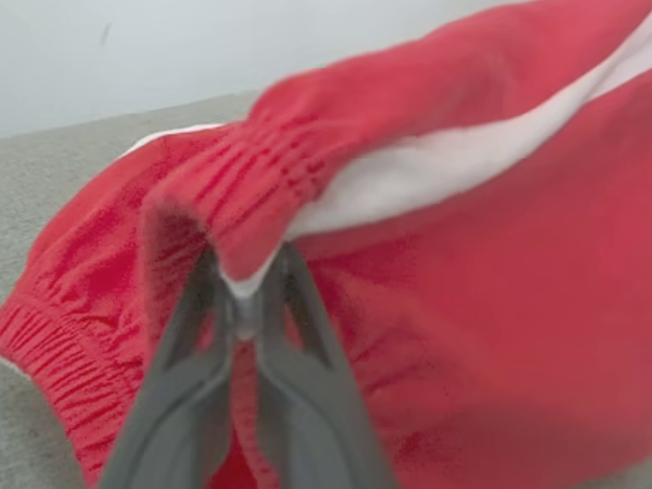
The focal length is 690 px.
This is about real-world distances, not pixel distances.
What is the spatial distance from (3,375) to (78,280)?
5.2 centimetres

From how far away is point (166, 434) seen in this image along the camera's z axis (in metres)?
0.07

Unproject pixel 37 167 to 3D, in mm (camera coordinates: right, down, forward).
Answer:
(-144, -38, 326)

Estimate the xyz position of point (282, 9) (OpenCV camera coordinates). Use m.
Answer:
(-0.039, -0.207, 0.600)

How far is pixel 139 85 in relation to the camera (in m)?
0.55

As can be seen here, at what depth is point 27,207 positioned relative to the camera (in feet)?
0.95

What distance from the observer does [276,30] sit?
605 mm

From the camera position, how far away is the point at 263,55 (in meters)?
0.61

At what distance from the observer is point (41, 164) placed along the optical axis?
12.96 inches

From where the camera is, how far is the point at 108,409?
0.518ft

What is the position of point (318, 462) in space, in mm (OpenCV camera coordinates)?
(-1, 23, 70)

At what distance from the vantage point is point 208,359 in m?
0.08

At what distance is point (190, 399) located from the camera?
7.6cm
